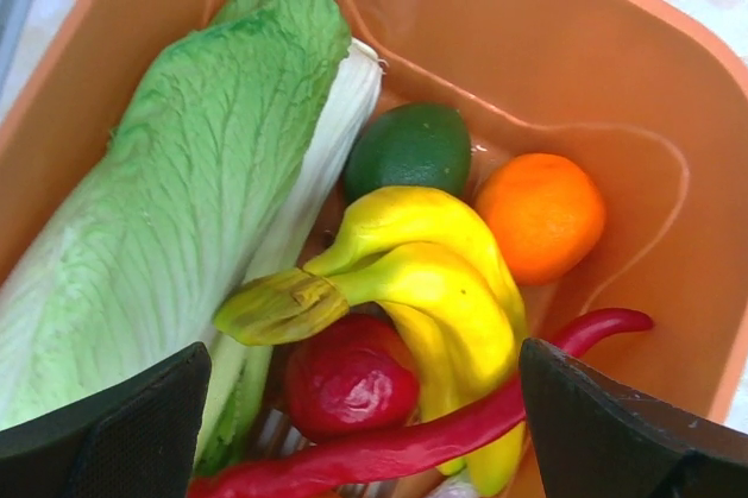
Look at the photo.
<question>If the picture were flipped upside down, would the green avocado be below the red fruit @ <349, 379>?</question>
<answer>yes</answer>
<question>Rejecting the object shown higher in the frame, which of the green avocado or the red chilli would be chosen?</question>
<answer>the red chilli</answer>
